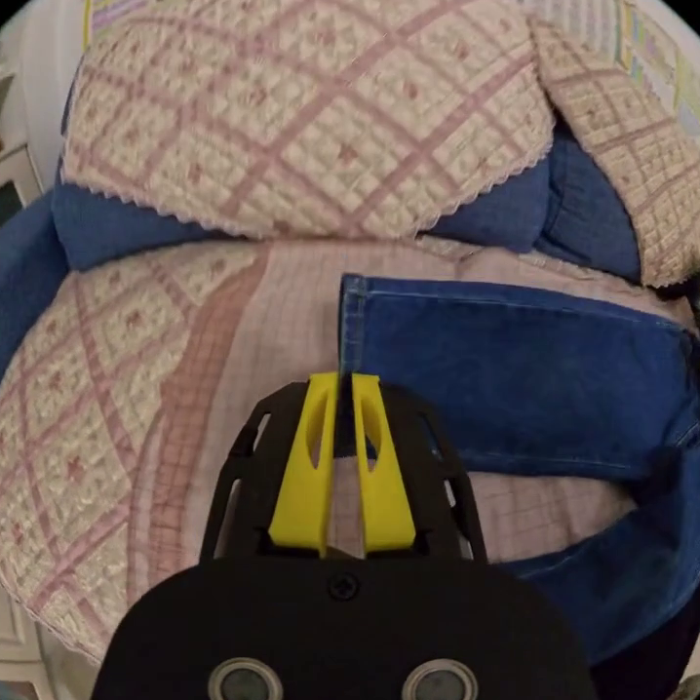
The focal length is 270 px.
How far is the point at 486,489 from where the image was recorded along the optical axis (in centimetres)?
22.5

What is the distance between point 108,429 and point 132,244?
0.398 meters

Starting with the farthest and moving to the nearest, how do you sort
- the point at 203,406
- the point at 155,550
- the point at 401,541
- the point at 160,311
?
the point at 160,311 > the point at 203,406 > the point at 155,550 > the point at 401,541

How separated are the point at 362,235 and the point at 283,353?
0.889 feet

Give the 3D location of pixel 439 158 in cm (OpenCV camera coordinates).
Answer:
(14.8, -32.3, 38.8)

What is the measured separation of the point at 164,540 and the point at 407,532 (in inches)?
9.96

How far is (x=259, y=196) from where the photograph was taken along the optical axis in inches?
15.96

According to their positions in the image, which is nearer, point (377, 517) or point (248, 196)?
point (377, 517)

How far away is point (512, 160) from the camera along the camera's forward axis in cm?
39.6

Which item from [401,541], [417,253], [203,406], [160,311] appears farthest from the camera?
[417,253]

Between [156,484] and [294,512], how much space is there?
0.246 metres

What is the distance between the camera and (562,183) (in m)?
0.467

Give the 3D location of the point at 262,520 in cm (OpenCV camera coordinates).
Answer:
(-2.3, 4.4, 6.0)

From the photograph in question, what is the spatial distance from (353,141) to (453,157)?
0.169m

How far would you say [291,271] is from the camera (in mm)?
420

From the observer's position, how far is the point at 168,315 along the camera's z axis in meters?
0.370

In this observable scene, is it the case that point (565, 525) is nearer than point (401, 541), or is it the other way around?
point (401, 541)

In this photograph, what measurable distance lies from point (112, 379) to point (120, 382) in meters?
0.019

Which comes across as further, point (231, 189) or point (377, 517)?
point (231, 189)

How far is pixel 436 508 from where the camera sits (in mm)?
64

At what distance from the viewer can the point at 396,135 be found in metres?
0.368

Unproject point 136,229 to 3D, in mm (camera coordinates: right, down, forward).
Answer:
(-413, -246, 413)

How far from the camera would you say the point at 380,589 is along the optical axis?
4.2 centimetres
